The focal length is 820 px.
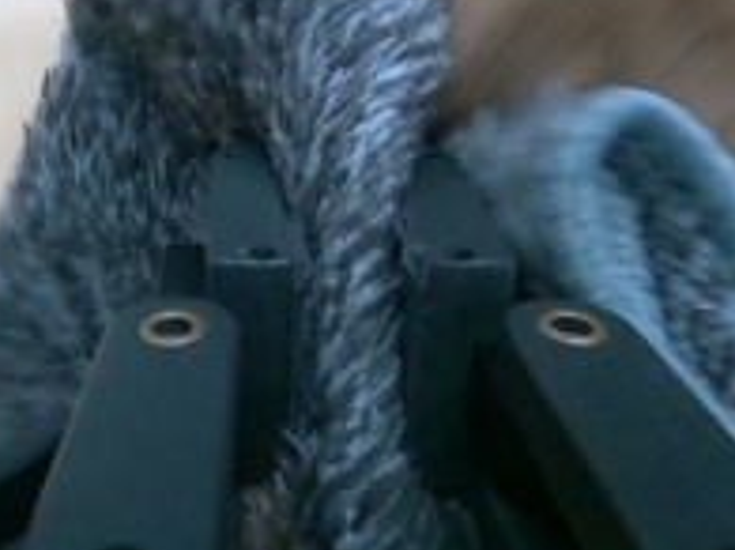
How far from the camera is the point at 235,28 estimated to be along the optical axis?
0.345ft

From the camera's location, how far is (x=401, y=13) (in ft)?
0.329

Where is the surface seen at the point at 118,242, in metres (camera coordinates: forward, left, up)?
(0.116, 0.036, 0.005)

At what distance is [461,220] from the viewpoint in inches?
3.57

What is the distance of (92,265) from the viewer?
0.116 m

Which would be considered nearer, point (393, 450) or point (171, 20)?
point (393, 450)

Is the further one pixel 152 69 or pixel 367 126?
pixel 152 69

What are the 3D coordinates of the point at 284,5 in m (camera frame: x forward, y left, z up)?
(0.102, 0.011, 0.035)

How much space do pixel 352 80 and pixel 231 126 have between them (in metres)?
0.021

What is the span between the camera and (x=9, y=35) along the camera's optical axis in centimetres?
18.7

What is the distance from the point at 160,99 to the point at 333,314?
0.050m

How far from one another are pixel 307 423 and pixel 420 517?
14 millimetres

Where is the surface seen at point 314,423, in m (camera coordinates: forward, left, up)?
(0.086, 0.006, -0.015)

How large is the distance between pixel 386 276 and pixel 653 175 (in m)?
0.038

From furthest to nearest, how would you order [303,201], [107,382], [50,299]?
[50,299], [303,201], [107,382]

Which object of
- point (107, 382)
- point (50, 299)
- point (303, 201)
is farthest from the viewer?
point (50, 299)

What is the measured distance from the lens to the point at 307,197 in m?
0.095

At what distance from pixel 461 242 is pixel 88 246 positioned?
5.9 cm

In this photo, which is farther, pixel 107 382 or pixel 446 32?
pixel 446 32

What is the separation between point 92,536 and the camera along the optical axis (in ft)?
0.171

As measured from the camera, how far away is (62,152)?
120 mm

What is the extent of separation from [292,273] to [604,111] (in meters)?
0.044

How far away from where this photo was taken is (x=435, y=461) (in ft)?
0.284
